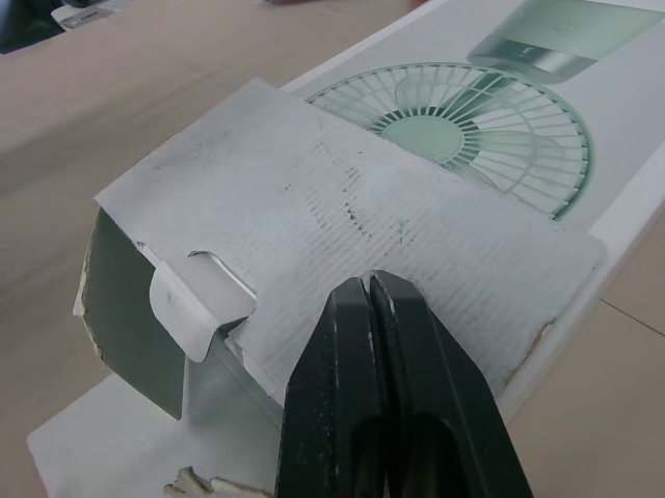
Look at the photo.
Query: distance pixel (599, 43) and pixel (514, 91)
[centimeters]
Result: Close to 5 centimeters.
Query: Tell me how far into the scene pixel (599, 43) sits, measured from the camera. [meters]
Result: The depth is 0.18 meters.
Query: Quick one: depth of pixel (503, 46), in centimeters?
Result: The camera is 19 centimeters from pixel (503, 46).
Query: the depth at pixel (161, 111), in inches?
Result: 14 inches, roughly.
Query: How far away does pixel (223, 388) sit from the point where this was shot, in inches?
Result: Estimated at 7 inches.
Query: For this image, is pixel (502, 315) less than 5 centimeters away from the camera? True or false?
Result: false
